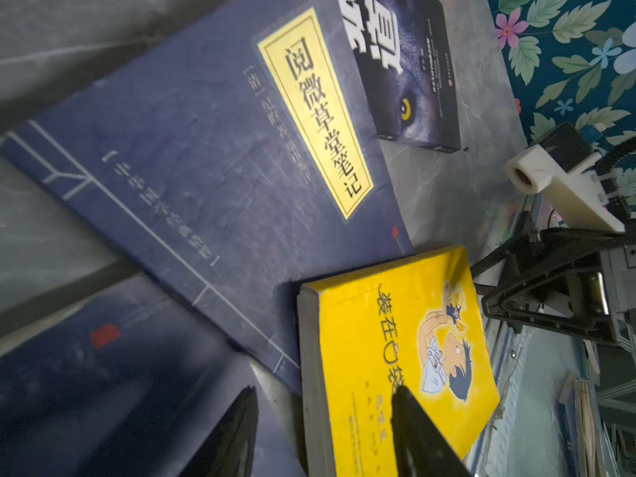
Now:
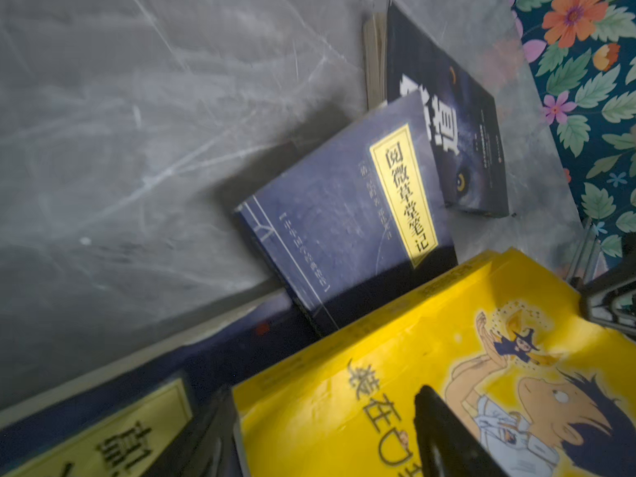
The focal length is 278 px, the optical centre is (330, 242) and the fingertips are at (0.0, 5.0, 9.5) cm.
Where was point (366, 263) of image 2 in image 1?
[276, 219]
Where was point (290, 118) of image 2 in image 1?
[137, 4]
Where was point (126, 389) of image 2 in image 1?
out of view
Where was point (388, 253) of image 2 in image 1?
[307, 202]
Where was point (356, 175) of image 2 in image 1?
[243, 89]
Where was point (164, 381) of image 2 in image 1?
out of view
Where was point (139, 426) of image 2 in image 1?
out of view
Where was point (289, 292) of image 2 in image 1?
[149, 275]
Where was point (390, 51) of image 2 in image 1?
out of view
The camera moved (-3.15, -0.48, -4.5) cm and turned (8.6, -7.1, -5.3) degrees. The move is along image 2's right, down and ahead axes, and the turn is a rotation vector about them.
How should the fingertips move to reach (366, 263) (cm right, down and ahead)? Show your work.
Match in image 1: (276, 219)
Lens distortion: small
Without the rotation = (276, 219) rotated by (-8.6, 7.1, 5.3) degrees = (312, 258)
Disparity in x = 312 - 366 = -54 px
Pixels from centre = 312 - 330 = -18 px
Depth = (focal length × move right - pixels from centre × move ahead) / disparity = (278 × (-3.15) - (-18) × (-4.5)) / (-54) = (-875.7 - 81) / (-54) = -956.7 / (-54) = 17.7 cm
Right of the camera = (x - centre x) × depth / focal length = (366 - 330) × 17.7 / 278 = 2.3 cm
Down from the camera = (y - centre y) × depth / focal length = (263 - 242) × 17.7 / 278 = 1.3 cm
From the fingertips = (right, down, depth) - fingertips = (2.3, 1.3, 17.7) - (0.0, 5.0, 9.5) = (2.3, -3.7, 8.2) cm
Is that point where the fingertips would close? no
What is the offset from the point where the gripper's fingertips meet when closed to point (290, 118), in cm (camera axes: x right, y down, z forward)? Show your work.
Match in image 1: (137, 4)
Lens distortion: small
Without the rotation = (137, 4) rotated by (-8.6, 7.1, 5.3) degrees = (217, 68)
Disparity in x = 217 - 290 = -73 px
Pixels from centre = 217 - 330 = -113 px
Depth = (focal length × move right - pixels from centre × move ahead) / disparity = (278 × (-3.15) - (-113) × (-4.5)) / (-73) = (-875.7 - 508.5) / (-73) = -1384.2 / (-73) = 19.0 cm
Right of the camera ≈ -2.7 cm
Down from the camera ≈ -7.9 cm
From the fingertips = (right, down, depth) - fingertips = (-2.7, -7.9, 19.0) - (0.0, 5.0, 9.5) = (-2.7, -12.9, 9.5) cm
Is that point where the fingertips would close? no
